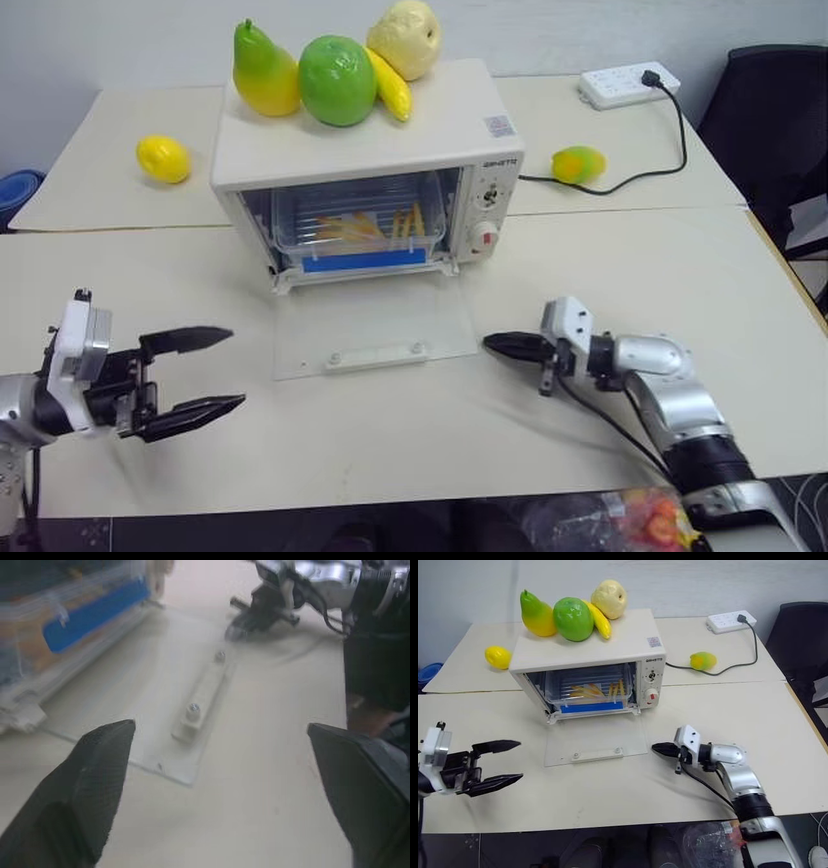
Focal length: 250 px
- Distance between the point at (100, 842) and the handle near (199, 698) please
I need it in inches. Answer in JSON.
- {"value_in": 8.0}
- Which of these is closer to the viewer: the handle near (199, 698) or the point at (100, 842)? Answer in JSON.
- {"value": "point at (100, 842)"}
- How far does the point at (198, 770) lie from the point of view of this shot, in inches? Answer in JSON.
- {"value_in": 8.6}
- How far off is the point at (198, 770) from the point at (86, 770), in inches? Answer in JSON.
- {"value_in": 6.3}
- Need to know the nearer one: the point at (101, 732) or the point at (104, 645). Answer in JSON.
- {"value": "point at (101, 732)"}
